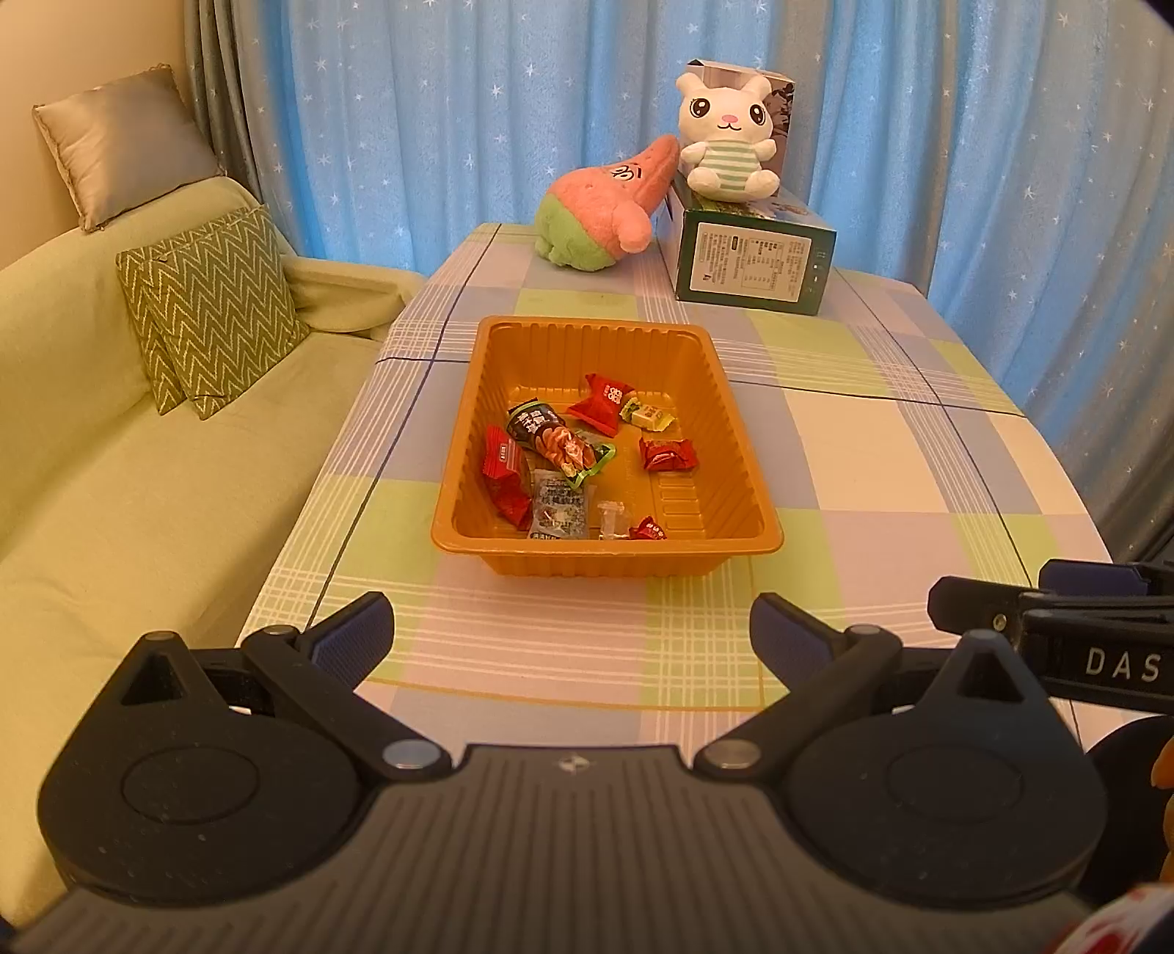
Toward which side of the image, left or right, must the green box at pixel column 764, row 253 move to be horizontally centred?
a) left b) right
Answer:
a
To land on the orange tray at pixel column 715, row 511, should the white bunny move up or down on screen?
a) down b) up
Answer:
a
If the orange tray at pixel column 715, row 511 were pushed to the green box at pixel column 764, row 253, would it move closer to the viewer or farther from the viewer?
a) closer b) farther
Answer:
b
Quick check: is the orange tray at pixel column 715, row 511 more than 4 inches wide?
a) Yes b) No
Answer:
a
